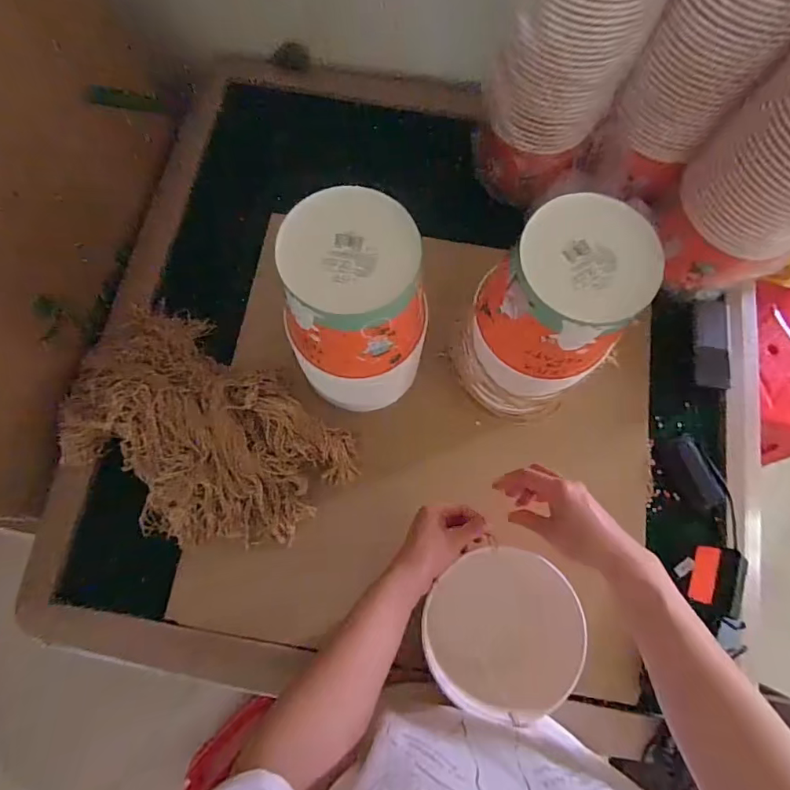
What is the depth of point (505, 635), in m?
0.47
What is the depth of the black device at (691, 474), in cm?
65.9
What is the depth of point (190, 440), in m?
0.59
